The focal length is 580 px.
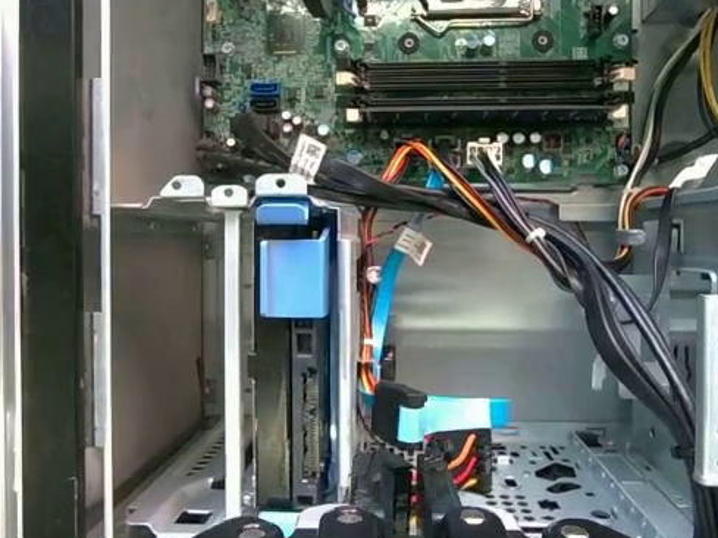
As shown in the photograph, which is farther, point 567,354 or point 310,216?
point 567,354

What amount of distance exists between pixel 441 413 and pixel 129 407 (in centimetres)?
14.3

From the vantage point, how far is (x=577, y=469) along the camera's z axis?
30.4 centimetres

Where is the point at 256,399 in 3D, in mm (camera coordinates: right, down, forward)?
(-36, 45, 204)

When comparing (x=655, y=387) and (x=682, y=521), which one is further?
(x=682, y=521)

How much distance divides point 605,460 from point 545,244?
131 mm

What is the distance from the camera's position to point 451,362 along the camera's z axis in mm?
352

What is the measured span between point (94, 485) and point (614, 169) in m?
0.293

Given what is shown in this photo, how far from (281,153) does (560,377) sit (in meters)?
0.211

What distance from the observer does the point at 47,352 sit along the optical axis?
18.6 centimetres

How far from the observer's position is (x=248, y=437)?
20.9 cm

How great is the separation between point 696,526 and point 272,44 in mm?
308

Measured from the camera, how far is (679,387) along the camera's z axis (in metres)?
0.221

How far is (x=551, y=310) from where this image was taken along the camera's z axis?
347 millimetres

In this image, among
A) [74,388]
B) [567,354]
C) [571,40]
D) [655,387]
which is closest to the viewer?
[74,388]

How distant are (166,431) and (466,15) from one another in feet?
0.897

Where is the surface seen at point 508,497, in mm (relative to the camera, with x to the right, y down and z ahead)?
(70, 106, 271)

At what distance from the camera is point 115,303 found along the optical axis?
0.242 metres

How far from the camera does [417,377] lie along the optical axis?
354 millimetres

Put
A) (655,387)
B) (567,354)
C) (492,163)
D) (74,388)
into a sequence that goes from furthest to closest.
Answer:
(567,354)
(492,163)
(655,387)
(74,388)

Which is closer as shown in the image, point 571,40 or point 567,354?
point 571,40

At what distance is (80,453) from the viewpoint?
190 mm

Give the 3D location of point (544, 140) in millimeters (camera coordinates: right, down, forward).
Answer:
(102, -71, 318)
